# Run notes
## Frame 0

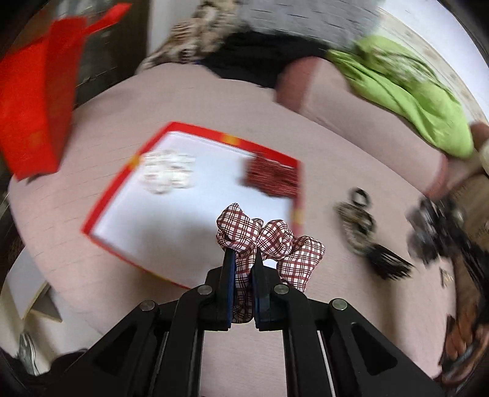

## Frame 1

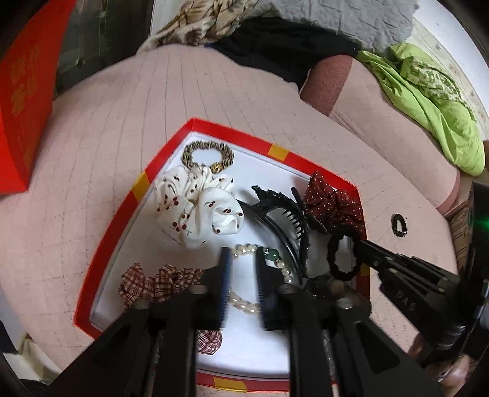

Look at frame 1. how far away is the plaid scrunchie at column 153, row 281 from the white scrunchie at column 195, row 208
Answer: Straight line: 63 millimetres.
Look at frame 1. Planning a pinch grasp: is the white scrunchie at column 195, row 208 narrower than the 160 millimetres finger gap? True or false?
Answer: true
